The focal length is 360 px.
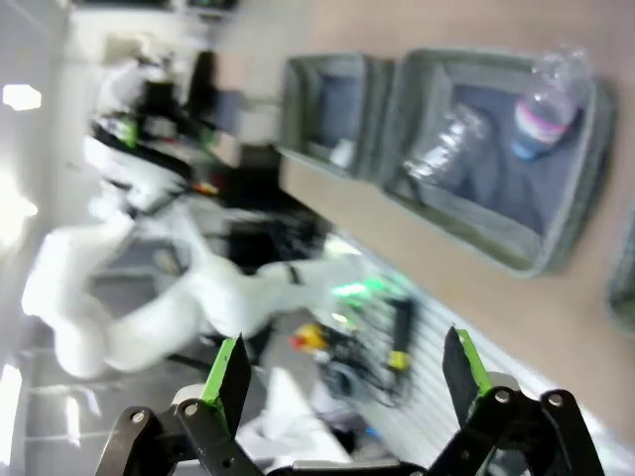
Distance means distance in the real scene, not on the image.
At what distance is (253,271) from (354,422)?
172.7 centimetres

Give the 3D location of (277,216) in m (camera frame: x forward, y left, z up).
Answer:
(2.927, 0.306, 0.261)

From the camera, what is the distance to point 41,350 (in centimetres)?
285.1

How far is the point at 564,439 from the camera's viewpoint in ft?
0.230

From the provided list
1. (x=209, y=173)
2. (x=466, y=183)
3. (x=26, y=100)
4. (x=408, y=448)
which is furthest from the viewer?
(x=26, y=100)

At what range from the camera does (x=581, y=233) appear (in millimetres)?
325

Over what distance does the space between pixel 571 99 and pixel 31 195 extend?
4.603m

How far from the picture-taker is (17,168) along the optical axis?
271.8cm

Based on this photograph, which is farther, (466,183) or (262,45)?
(262,45)

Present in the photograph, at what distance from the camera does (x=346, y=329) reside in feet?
2.984

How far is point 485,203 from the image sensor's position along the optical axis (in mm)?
437

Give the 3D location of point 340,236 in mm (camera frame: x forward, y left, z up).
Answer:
(996, -70, 34)

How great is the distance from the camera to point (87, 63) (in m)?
3.915

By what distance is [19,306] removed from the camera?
2.763m

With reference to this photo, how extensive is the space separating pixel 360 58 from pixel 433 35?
129 mm

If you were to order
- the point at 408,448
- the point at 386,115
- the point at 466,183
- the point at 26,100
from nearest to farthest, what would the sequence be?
the point at 466,183 → the point at 386,115 → the point at 408,448 → the point at 26,100

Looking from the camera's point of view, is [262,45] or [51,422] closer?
[51,422]

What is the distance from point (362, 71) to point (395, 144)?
13.8 centimetres

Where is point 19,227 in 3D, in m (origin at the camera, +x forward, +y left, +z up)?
(2.871, 3.055, 0.222)

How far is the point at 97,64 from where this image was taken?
4.007 meters

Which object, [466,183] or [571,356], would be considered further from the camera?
[466,183]

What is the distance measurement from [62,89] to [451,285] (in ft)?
17.972

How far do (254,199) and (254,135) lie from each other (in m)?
0.355
